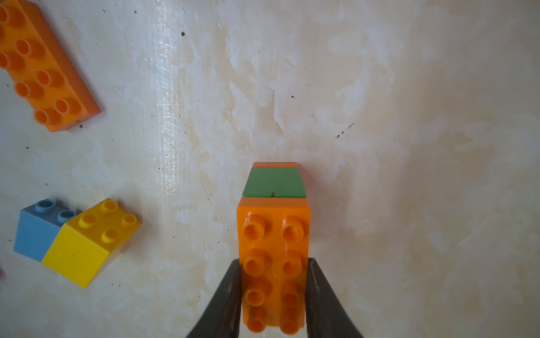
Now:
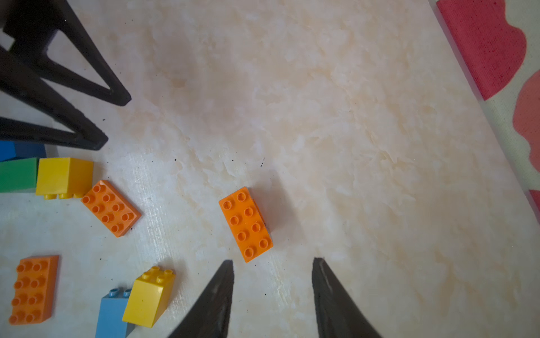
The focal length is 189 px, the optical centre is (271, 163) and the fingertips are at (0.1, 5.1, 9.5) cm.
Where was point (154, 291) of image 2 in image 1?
[96, 251]
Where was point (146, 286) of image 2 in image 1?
[82, 240]
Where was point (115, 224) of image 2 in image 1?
[43, 109]
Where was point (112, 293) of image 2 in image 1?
[40, 208]
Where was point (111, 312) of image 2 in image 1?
[36, 234]
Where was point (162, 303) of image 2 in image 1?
[106, 262]
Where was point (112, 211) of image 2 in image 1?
[38, 82]
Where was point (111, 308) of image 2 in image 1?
[36, 230]
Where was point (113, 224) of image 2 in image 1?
[40, 108]
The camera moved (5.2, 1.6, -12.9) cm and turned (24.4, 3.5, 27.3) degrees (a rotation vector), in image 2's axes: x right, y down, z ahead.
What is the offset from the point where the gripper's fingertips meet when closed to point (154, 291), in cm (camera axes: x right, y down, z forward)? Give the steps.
Match in image 1: (96, 251)
Lens distortion: small
With the camera's turn undone = (96, 251) rotated by (-24.4, -3.5, -27.3) degrees = (88, 543)
Disparity in y = 543 - 291 = 252 px
Pixels from centre = 543 - 163 = 380 px
Depth = (focal length * move down - pixels from centre * move ahead) / disparity = (189 * 1.6 - 380 * (-12.9)) / 252 = (302.4 - (-4902)) / 252 = 5204.4 / 252 = 20.7 cm
Right of the camera ~ -12.8 cm
Down from the camera ~ 13.2 cm
From the fingertips = (right, down, depth) - fingertips = (-12.8, 13.2, 20.7) - (0.1, 5.1, 9.5) = (-12.9, 8.1, 11.2) cm
Would the fingertips close on that exact spot? no
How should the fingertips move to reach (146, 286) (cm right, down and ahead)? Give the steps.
Match in image 1: (82, 240)
Lens distortion: small
With the camera's turn undone = (82, 240) rotated by (-24.4, -3.5, -27.3) degrees = (63, 532)
Disparity in y = 532 - 286 = 246 px
Pixels from centre = 532 - 163 = 369 px
Depth = (focal length * move down - pixels from centre * move ahead) / disparity = (189 * 1.6 - 369 * (-12.9)) / 246 = (302.4 - (-4760.1)) / 246 = 5062.5 / 246 = 20.6 cm
Right of the camera ~ -13.7 cm
Down from the camera ~ 12.6 cm
From the fingertips = (right, down, depth) - fingertips = (-13.7, 12.6, 20.6) - (0.1, 5.1, 9.5) = (-13.8, 7.5, 11.1) cm
Would the fingertips close on that exact spot? no
